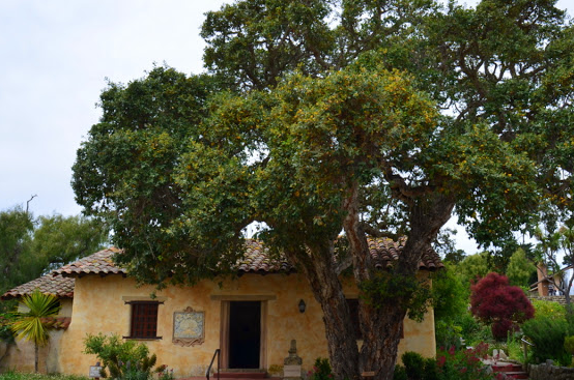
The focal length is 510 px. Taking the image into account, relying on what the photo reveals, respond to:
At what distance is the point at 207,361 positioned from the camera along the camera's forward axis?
16157mm

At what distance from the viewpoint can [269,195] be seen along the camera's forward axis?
34.9 feet

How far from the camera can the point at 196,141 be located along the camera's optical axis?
508 inches

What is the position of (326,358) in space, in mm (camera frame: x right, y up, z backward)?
(1195, -5056, -15164)

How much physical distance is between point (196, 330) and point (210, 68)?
8.25 m

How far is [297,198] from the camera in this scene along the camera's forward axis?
10575mm

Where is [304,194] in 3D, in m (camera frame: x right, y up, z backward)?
(0.35, -0.09, -10.42)

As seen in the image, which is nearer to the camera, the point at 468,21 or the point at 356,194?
the point at 356,194

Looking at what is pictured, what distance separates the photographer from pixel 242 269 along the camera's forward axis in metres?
15.7

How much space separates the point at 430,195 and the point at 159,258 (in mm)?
6693

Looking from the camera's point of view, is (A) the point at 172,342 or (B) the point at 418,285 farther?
(A) the point at 172,342

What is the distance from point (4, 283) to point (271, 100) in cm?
1909

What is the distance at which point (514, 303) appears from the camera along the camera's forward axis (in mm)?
23532

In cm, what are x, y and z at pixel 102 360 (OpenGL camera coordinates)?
(-574, -532, -1599)

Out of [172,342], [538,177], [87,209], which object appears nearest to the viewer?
[538,177]

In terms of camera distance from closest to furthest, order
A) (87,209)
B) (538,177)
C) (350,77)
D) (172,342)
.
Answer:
(350,77) < (538,177) < (87,209) < (172,342)

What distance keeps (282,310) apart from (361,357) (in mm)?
4542

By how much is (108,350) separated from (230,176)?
7.23 m

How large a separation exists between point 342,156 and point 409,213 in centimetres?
417

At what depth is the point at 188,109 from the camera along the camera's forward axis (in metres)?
13.7

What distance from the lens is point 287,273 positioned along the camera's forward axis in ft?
51.8

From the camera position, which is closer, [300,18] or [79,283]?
[300,18]

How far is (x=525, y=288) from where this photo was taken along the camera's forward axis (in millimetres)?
37123
